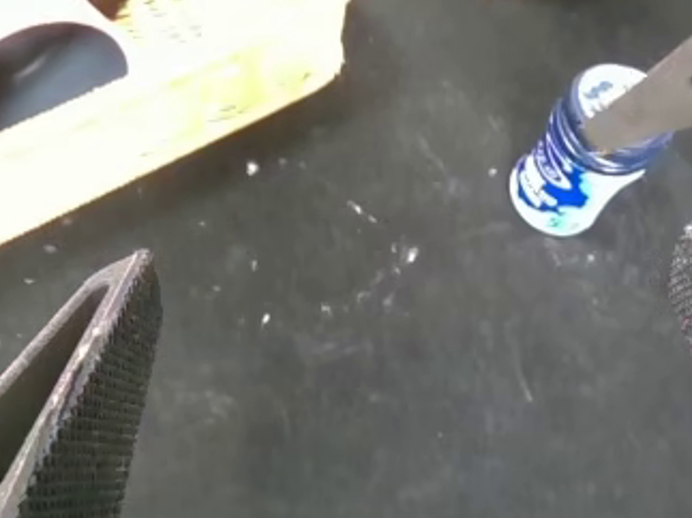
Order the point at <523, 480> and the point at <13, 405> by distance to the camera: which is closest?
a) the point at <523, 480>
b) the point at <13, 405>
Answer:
b
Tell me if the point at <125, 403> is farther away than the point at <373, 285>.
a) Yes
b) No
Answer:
b
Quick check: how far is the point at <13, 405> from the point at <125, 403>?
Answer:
2.0 centimetres
